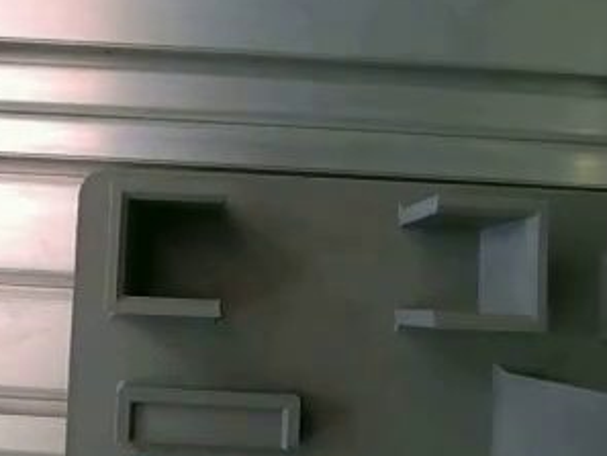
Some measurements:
Q: Tell me the distance from the viewpoint to the spot at pixel (225, 262).
A: 27.0 centimetres
Q: Find the distance between the worktop near (346, 5) and the camera.
A: 28.9 centimetres
Q: Along the viewing direction, how far away is the grey fixture near (428, 434)?
A: 27.5 centimetres
Q: is the spot at pixel (405, 332) further away than 70 centimetres from cam
Reply YES or NO.
A: NO
Q: Camera-to-spot at pixel (242, 383) range?
A: 26.7 centimetres
Q: How far from the camera would you say the spot at pixel (258, 324) is?
A: 26.9 centimetres
Q: How far away does the spot at pixel (139, 362) sit from the point where this was shot?
A: 26.2 centimetres
Q: If I'm looking through this camera, how far away is the spot at pixel (487, 352)?
A: 28.1 centimetres
